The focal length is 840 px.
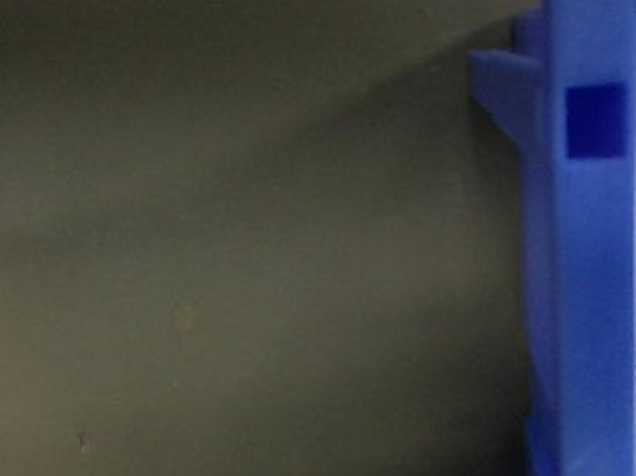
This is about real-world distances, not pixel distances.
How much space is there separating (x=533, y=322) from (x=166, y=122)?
0.129m

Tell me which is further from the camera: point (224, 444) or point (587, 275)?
point (224, 444)

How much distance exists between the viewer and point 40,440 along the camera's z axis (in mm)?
287

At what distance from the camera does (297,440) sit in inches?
10.96

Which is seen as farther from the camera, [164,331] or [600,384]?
[164,331]

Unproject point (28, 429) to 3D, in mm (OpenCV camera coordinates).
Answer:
(-99, 65, 287)

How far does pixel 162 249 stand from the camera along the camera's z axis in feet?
0.885

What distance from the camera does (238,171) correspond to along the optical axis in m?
0.262

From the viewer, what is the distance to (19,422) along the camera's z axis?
11.28 inches

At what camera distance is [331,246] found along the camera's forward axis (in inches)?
10.40

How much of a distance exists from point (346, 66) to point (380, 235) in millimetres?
52

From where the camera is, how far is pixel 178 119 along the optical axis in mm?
261

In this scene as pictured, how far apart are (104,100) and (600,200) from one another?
0.179m

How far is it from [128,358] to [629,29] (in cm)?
20.6

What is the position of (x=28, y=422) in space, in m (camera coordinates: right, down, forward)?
(-0.099, 0.063, 0.286)

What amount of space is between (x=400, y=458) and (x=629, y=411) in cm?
15.5

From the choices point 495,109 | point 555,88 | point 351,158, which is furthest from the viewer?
point 351,158

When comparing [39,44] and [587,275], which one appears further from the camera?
[39,44]

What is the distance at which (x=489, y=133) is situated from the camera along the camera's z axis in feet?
0.825

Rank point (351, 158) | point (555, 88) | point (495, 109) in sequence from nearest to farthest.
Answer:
1. point (555, 88)
2. point (495, 109)
3. point (351, 158)

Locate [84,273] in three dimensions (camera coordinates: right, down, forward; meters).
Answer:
(-0.075, 0.012, 0.274)

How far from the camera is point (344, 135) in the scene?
0.257 m

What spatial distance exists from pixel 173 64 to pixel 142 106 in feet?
0.052
